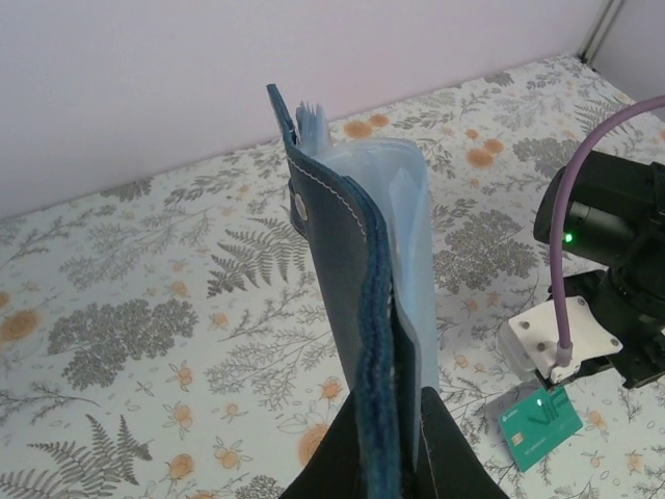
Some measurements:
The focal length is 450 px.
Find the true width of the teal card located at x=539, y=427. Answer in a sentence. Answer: A gripper closing on the teal card located at x=539, y=427 needs an opening of about 5.3 centimeters.
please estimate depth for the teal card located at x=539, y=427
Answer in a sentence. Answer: The teal card located at x=539, y=427 has a depth from the camera of 41.4 centimeters.
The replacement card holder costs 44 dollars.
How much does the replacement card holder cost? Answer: 44 dollars
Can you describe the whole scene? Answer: A dark blue holder with white stitching and clear plastic sleeves stands upright at the black gripper jaws, above a surface with a floral and fern pattern. On the right there is a teal card near a black robotic device with a purple cable and a green light. A plain pale wall is behind.
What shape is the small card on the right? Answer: It is a flat rectangle.
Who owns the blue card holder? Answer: I can't tell from the photo who owns it.
